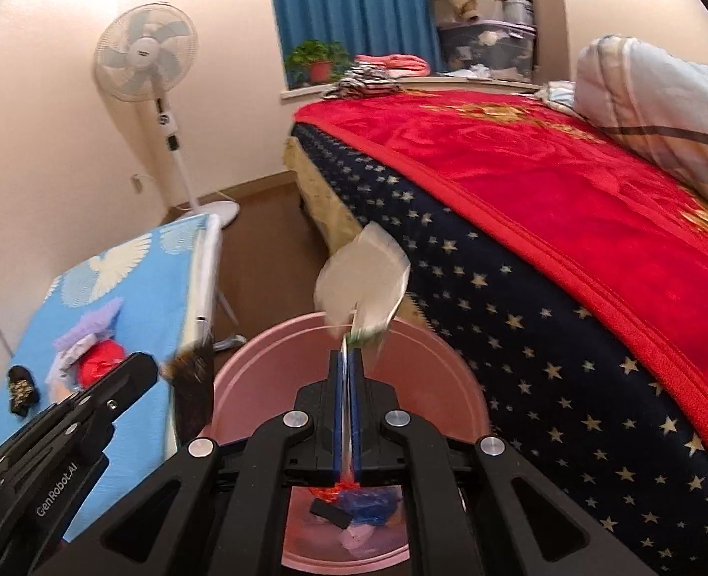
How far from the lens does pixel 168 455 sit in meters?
0.189

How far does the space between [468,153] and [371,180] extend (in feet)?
0.389

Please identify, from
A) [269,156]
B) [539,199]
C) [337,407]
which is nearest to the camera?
[337,407]

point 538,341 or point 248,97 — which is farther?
point 248,97

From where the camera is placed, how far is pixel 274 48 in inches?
43.52

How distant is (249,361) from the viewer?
0.962 feet

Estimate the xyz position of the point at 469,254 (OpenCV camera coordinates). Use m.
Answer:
(0.083, -0.024, 0.206)

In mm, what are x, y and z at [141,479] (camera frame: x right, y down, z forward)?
(-174, 160, 169)

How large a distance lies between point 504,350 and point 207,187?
5.242 ft

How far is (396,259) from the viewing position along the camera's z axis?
0.505 ft

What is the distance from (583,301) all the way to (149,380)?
9.04 inches

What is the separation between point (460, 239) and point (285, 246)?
99.0cm

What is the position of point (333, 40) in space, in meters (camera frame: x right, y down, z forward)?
(-0.120, -1.705, 1.594)

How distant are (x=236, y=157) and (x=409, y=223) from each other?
55.59 inches

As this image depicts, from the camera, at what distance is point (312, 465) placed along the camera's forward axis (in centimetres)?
6.6

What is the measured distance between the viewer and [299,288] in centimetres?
94.4

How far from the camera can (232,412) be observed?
267 millimetres

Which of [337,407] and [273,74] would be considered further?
[273,74]

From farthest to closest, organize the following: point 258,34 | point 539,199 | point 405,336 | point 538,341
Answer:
point 258,34
point 405,336
point 539,199
point 538,341

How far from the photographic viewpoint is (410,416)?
8.0 centimetres

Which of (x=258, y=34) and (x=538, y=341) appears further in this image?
(x=258, y=34)

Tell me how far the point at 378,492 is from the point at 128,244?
2.097 ft

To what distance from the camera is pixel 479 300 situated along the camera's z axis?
7.98 inches
